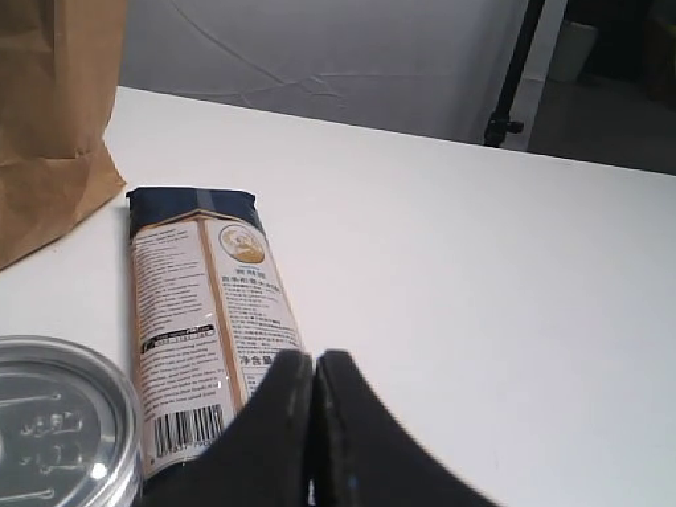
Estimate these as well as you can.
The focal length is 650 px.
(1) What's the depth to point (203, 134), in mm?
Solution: approx. 686mm
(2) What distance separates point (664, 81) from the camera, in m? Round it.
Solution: approx. 3.30m
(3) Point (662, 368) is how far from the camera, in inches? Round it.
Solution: approx. 19in
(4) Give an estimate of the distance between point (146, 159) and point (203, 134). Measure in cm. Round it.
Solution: approx. 9cm
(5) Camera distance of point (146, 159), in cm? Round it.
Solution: approx. 62cm
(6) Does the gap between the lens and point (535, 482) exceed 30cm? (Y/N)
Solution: Y
